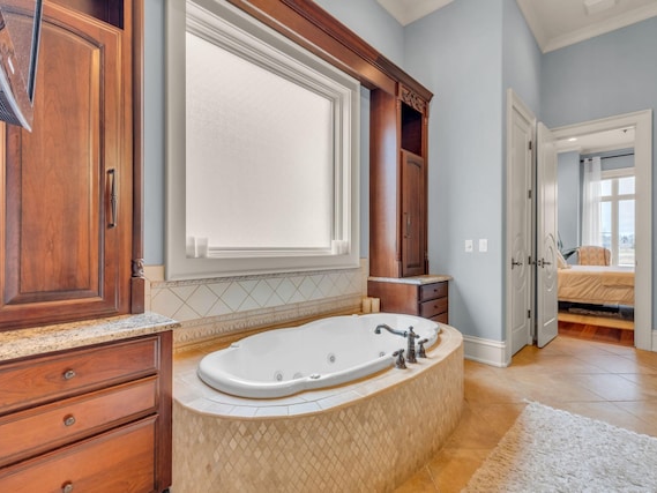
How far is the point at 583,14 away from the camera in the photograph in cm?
358

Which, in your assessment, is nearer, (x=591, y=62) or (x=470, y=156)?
(x=470, y=156)

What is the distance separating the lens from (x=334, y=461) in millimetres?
1284

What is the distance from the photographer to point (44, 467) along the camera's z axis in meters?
1.08

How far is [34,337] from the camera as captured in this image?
1.12 m

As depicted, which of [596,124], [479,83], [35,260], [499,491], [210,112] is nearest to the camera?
[35,260]

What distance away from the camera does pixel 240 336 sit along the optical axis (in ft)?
7.12

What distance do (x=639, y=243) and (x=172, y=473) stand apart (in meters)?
4.40

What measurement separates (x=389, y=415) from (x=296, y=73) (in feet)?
7.71

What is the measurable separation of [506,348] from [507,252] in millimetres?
839

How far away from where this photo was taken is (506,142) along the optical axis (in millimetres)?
3076

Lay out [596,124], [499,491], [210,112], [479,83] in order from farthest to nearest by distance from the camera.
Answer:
[596,124] → [479,83] → [210,112] → [499,491]

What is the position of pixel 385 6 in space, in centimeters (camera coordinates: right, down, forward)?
(55, -233, 339)

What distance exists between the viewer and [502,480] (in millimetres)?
1539

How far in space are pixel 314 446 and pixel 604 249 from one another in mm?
7597

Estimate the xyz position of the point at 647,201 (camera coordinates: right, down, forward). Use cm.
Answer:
(318, -45, 346)

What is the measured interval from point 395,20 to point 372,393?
365 centimetres

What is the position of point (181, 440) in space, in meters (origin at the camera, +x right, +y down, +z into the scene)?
(-0.55, 0.73, 1.31)

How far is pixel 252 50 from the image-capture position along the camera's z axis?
227cm

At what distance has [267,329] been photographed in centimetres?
230

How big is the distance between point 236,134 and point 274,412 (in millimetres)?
1689

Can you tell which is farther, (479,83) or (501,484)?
(479,83)

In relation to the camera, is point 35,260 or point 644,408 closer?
point 35,260
